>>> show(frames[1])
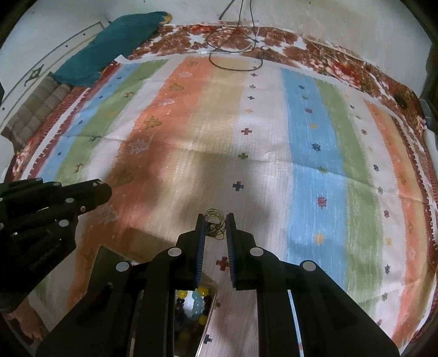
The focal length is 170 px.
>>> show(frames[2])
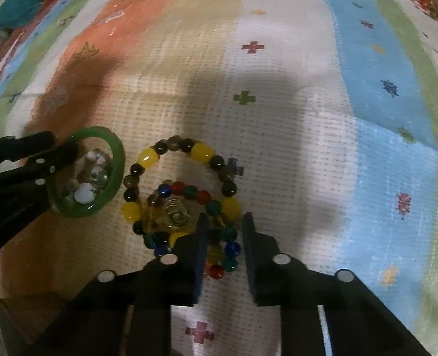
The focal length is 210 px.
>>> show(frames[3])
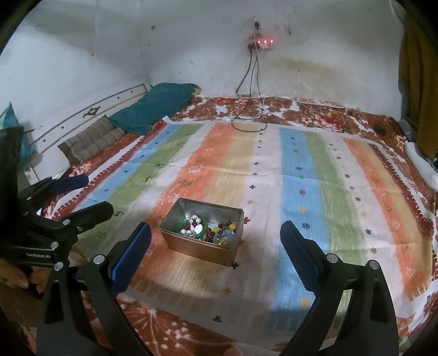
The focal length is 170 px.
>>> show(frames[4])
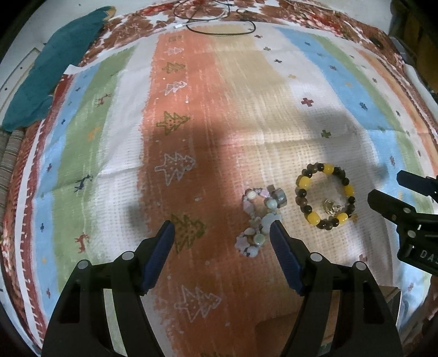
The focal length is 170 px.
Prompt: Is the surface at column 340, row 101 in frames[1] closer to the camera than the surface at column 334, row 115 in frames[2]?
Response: No.

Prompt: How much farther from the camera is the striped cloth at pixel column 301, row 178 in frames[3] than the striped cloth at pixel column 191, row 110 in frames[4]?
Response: 0.261 meters.

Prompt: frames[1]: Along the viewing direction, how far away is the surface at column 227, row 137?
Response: Approximately 0.302 meters.

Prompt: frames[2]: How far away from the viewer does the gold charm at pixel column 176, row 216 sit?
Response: Approximately 0.131 meters.

